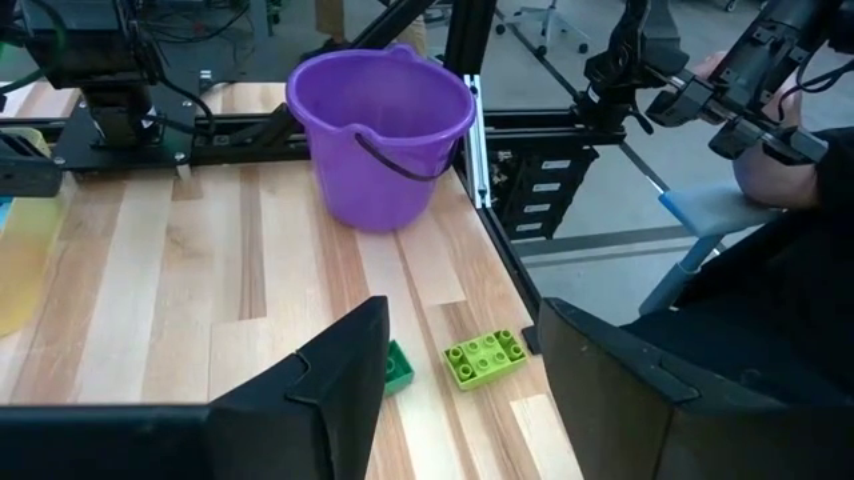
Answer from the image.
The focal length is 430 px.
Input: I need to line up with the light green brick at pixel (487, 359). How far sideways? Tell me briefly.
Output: 3.6 centimeters to the right, more or less.
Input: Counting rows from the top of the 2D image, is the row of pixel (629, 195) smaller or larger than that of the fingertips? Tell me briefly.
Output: The row number is smaller for pixel (629, 195).
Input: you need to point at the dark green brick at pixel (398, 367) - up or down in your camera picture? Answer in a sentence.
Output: That's a move down.
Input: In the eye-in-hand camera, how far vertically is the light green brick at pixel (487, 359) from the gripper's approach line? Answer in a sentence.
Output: Shift 15.0 centimeters down to line up.
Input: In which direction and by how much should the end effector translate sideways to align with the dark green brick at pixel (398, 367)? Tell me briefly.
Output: Just about 3.5 centimeters to the left.
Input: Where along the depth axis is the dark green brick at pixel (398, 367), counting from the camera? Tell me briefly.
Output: Somewhere near 33.8 centimeters.
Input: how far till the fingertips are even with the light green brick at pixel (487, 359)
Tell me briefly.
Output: 19.8 centimeters.
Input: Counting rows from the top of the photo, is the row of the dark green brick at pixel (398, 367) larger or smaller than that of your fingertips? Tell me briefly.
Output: The row number is larger for the dark green brick at pixel (398, 367).
